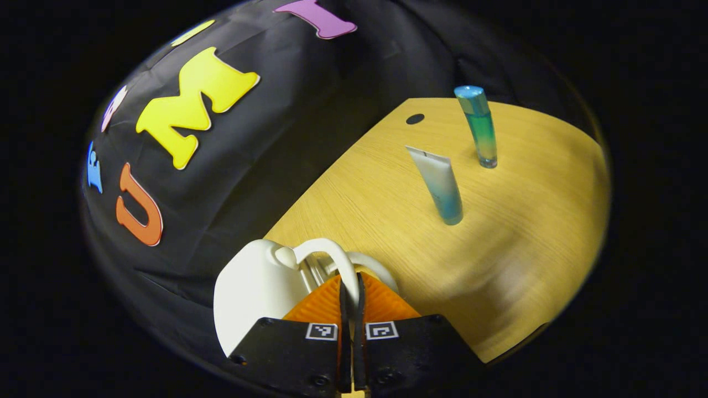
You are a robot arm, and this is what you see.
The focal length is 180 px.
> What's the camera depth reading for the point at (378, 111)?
469 mm
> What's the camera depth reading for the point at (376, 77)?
399 mm
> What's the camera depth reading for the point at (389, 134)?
413 mm
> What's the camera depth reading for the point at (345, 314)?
80 mm
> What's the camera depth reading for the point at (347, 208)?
342 mm
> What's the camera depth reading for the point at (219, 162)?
349 mm
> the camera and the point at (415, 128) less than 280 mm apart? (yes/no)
no
